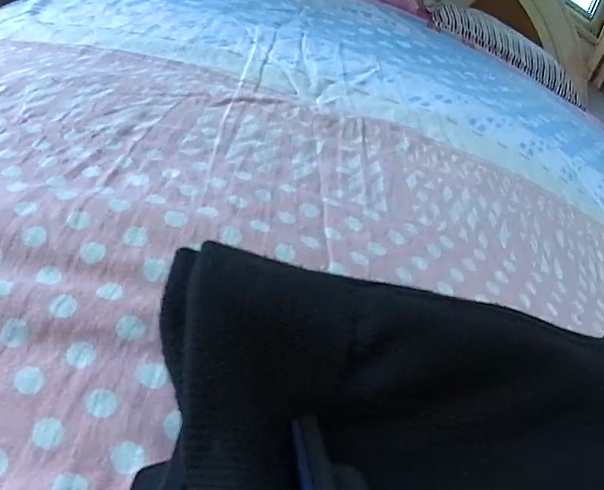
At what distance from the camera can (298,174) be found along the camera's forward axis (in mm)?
260

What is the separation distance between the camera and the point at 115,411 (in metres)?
0.119

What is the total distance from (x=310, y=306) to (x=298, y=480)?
0.057 meters

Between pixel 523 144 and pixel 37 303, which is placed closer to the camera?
pixel 37 303

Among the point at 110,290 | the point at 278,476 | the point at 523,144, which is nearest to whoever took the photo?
the point at 278,476

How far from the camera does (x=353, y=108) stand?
15.17 inches

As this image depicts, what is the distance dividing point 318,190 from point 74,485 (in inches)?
7.68

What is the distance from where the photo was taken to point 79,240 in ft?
0.528

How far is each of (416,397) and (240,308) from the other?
0.062 metres

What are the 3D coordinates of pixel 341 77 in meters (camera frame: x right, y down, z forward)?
(0.043, -0.171, 0.447)

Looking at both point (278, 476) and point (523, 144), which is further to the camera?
point (523, 144)

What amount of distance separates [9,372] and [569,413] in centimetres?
20.5

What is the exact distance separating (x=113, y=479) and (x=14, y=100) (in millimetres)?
237

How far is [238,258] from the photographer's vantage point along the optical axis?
0.143 meters

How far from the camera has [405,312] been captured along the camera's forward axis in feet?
0.482

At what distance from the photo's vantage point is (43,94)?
0.812 ft

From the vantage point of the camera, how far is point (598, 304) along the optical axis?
28.8 cm

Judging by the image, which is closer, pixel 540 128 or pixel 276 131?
pixel 276 131

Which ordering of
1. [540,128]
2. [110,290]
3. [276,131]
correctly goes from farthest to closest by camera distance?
[540,128]
[276,131]
[110,290]

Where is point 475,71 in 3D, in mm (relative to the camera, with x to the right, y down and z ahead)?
(368, -372, 876)

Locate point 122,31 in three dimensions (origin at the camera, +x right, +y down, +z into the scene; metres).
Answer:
(-0.163, -0.212, 0.385)

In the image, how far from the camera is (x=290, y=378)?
11.9 cm

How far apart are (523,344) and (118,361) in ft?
0.473
